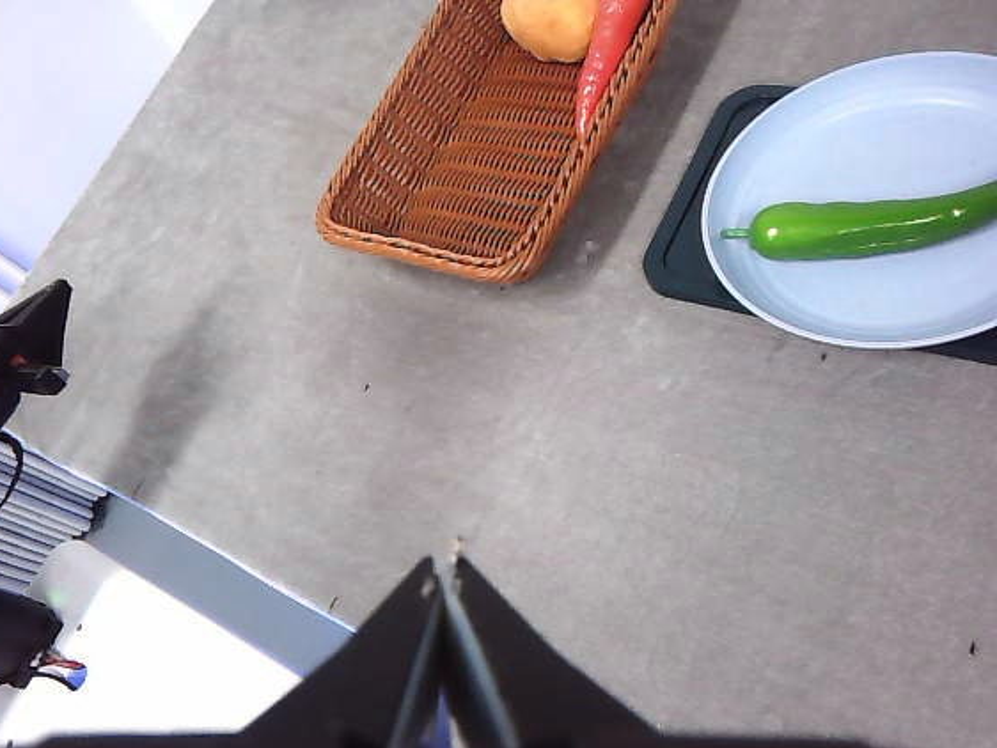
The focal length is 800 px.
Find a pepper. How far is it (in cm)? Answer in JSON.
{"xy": [871, 225], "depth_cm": 42.5}
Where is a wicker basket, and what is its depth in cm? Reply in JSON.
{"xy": [467, 185], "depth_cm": 59.8}
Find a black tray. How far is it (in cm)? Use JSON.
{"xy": [680, 225], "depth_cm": 51.2}
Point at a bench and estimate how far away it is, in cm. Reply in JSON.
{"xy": [609, 477], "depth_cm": 46.7}
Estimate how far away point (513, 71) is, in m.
0.63
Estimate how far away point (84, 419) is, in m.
0.70
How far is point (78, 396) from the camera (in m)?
0.72
